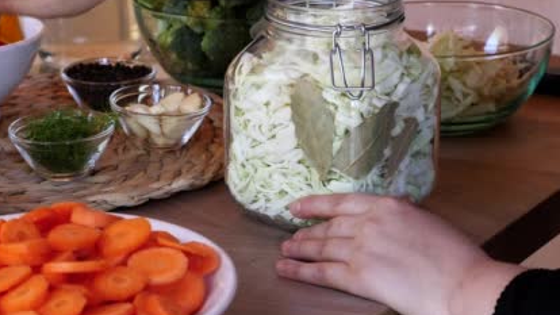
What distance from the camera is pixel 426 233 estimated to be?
3.14ft

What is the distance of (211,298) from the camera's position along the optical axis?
85 centimetres

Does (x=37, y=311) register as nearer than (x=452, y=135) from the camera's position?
Yes

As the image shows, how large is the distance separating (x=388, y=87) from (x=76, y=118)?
38cm

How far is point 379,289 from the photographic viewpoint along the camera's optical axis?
0.94 metres

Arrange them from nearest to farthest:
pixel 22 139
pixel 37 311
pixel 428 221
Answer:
pixel 37 311 < pixel 428 221 < pixel 22 139

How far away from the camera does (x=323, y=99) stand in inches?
39.3

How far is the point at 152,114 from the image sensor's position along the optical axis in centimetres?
123

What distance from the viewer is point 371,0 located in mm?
1058

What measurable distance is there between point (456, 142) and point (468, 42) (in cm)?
13

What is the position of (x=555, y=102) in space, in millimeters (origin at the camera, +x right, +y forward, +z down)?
(364, 1486, -73)

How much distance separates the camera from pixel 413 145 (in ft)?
3.46

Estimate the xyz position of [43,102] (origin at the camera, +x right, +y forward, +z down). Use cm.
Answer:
(-30, 142, -7)

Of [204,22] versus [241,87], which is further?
[204,22]

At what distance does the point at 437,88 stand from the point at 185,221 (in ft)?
0.91

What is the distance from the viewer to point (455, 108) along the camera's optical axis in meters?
1.31

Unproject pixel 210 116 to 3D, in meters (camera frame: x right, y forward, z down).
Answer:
(-0.08, 1.36, -0.05)

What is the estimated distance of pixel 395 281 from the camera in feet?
3.08

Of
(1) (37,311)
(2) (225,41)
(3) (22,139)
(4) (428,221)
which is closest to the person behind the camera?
(1) (37,311)

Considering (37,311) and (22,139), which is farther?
(22,139)

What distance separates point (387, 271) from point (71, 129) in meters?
0.42

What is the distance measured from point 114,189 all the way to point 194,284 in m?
0.32

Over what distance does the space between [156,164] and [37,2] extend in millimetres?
221
